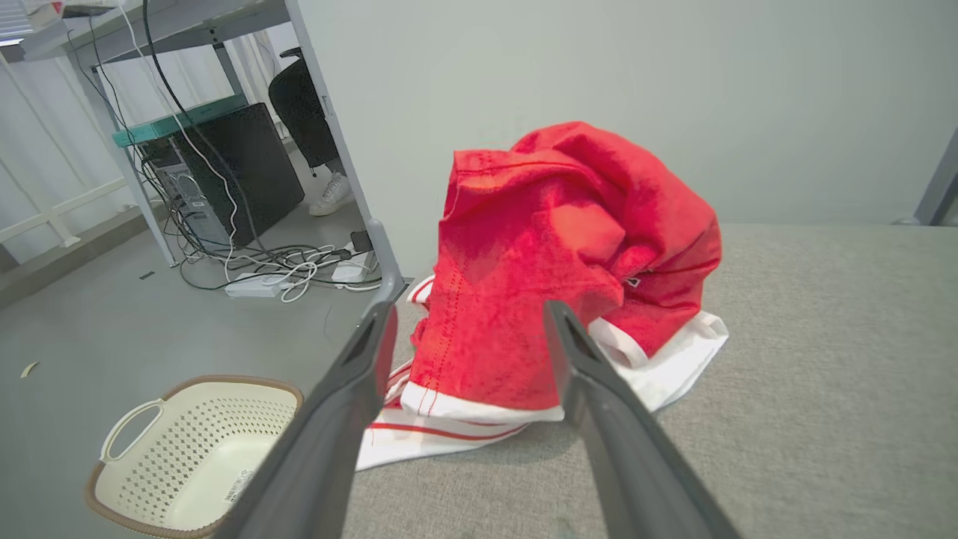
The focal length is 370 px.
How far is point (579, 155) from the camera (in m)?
0.173
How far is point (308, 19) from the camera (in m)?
0.602
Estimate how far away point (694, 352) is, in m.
0.211
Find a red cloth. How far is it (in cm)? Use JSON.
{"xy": [573, 219], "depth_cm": 15.8}
